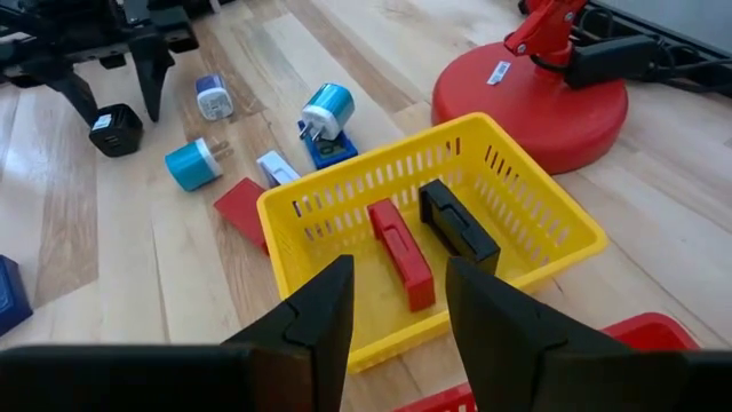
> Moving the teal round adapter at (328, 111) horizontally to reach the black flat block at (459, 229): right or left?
Right
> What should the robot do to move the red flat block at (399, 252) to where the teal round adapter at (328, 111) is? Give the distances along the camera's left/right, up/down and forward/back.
1.9 inches to the left, then 3.9 inches up, then 3.1 inches forward
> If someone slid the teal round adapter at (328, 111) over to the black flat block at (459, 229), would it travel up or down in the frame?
Down
